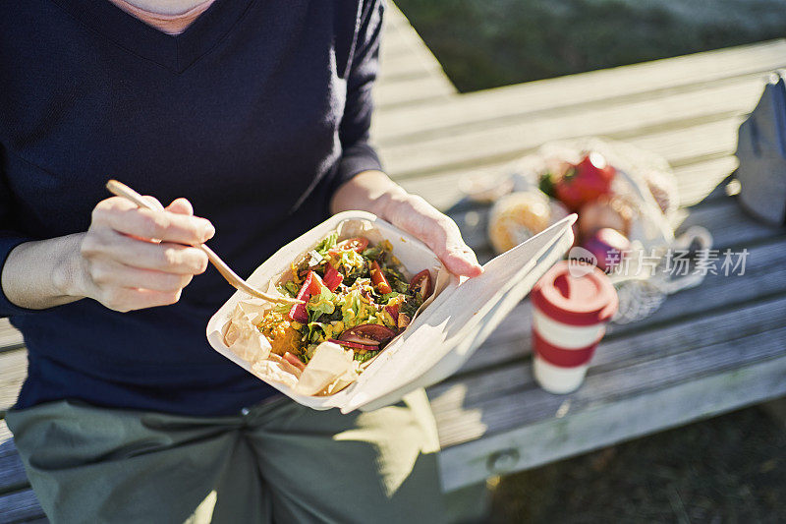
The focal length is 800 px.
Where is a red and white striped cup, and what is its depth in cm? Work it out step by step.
Location: (569, 323)
Edges: (552, 392), (584, 265)
Size in pixels = √((584 - 552)² + (392 - 265)²) = 131 px
True size ≈ 13.1 cm
Depth = focal length × true size / size in pixels = 800 × 13.1 / 131 = 80.0 cm
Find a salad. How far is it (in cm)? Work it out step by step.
Location: (345, 301)
Edges: (260, 330), (427, 269)
Size in pixels = √((427 - 260)² + (330 - 269)²) = 178 px
True size ≈ 14.2 cm
Depth = focal length × true size / size in pixels = 800 × 14.2 / 178 = 63.8 cm
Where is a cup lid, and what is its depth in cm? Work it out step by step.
Location: (576, 295)
Edges: (533, 287), (617, 302)
Size in pixels = √((617 - 533)² + (302 - 287)²) = 85 px
True size ≈ 8.5 cm
Depth = focal length × true size / size in pixels = 800 × 8.5 / 85 = 80.0 cm
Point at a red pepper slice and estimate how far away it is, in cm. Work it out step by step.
Location: (305, 296)
Edges: (295, 320), (315, 273)
Size in pixels = √((315 - 295)² + (320 - 273)²) = 51 px
True size ≈ 4.1 cm
Depth = focal length × true size / size in pixels = 800 × 4.1 / 51 = 64.3 cm
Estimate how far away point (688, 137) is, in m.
1.189
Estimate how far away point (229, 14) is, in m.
0.657
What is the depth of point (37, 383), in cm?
74.5
